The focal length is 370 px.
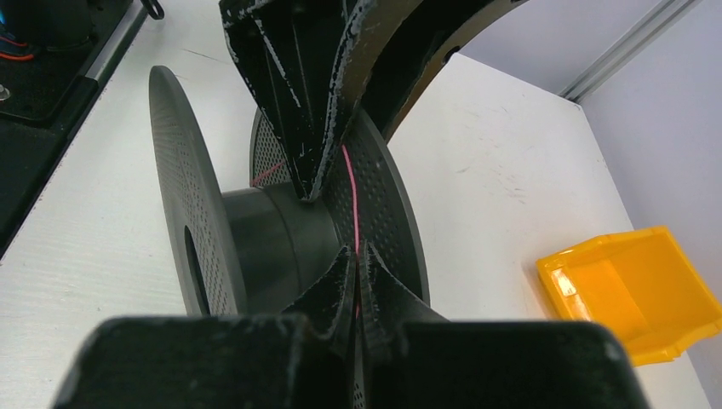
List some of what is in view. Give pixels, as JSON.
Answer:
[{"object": "cable", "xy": [355, 200]}]

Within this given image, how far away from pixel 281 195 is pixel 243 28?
0.237 feet

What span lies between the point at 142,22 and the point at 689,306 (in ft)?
2.194

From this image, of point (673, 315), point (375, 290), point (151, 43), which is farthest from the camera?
point (673, 315)

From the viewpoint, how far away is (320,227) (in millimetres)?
170

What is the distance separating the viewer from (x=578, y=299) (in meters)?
0.365

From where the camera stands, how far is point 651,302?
1.440ft

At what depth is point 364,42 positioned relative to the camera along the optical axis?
0.107 m

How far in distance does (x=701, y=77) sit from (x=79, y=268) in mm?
777

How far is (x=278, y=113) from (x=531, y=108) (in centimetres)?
57.3

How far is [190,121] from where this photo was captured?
0.120 metres

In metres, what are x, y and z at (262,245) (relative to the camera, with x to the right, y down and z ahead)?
(-0.042, 0.016, 0.157)

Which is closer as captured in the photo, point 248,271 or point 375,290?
point 375,290

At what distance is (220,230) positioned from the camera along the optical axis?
0.110 metres

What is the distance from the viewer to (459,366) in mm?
30

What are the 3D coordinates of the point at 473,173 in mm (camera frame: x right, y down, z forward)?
(142, -44, 466)

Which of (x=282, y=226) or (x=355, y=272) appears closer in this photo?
(x=355, y=272)

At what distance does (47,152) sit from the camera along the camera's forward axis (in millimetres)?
282
